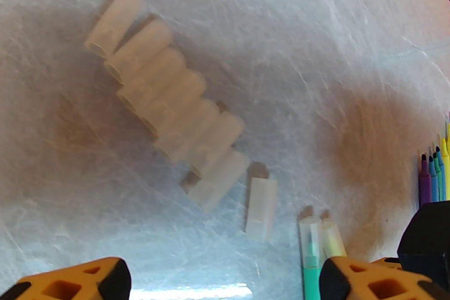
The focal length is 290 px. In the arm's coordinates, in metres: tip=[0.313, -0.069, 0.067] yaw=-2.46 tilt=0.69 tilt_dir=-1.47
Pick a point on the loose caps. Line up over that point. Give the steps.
Loose caps: pixel (167, 96)
Spot straight below the gripper: (155, 221)
Offset right in the picture ≈ 0.003 m
Offset up in the picture ≈ 0.064 m
Picture right, in the arm's axes = (cos(yaw), sin(yaw)) = (cos(-2.46), sin(-2.46)) = (-0.777, -0.630)
Picture up, in the arm's axes = (-sin(yaw), cos(yaw)) = (0.630, -0.777)
Move = offset right × picture right + offset up × picture up = 0.003 × (-0.777, -0.630) + 0.064 × (0.630, -0.777) = (0.038, -0.052) m
Goal = tip + move = (0.313, -0.069) + (0.038, -0.052) = (0.351, -0.121) m
Distance to move = √(0.038² + (-0.052)²) = 0.064 m
Lined up before moving (within 0.02 m)? 0.064 ≥ 0.02, so no
